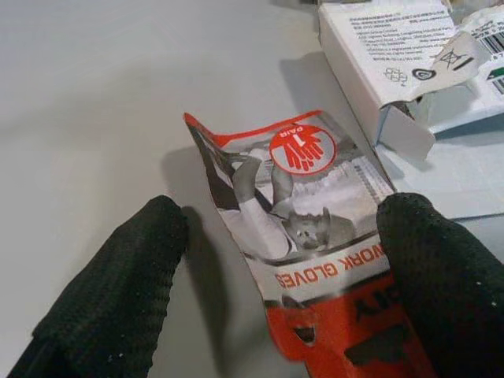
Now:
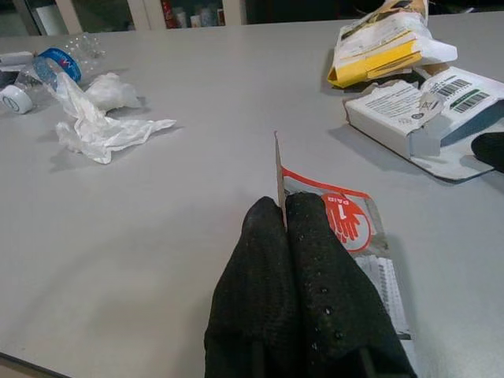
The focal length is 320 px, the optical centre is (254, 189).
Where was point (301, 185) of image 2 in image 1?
moved
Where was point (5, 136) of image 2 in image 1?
out of view
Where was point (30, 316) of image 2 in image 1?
out of view
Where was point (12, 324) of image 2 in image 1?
out of view
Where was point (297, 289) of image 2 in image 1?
on the gripper
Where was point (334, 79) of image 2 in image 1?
out of view
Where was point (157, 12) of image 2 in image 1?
out of view
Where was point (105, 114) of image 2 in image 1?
out of view
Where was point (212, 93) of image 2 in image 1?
out of view
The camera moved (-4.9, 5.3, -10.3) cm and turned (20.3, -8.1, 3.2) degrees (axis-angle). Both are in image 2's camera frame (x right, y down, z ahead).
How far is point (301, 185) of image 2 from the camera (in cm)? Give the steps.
In image 1: it moved, so can't triangulate
Depth by eye ≈ 13.6 cm
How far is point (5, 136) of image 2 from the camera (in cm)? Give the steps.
In image 1: out of view, so can't triangulate
Depth by eye ≈ 32.7 cm
